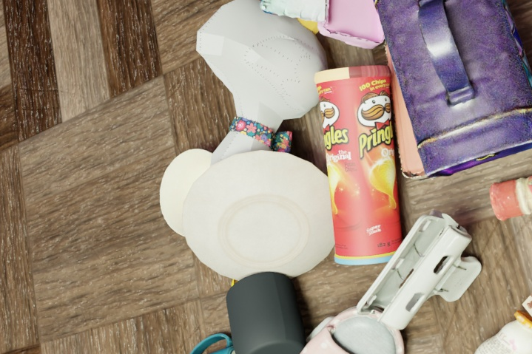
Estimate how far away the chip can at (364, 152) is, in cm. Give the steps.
Edges: (351, 67), (370, 264)
Real size across the line of sight ~ 22.4 cm
Size in pixels = sqrt((370 - 351)**2 + (264 - 67)**2) = 198 px
Focal length ~ 680 px
Depth = focal length * real size / size in pixels = 680 * 22.4 / 198 = 76.9 cm
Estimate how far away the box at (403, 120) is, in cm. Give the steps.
Edges: (385, 44), (425, 178)
Real size across the line of sight ~ 16.3 cm
Size in pixels = sqrt((425 - 385)**2 + (178 - 44)**2) = 140 px
Depth = focal length * real size / size in pixels = 680 * 16.3 / 140 = 79.2 cm
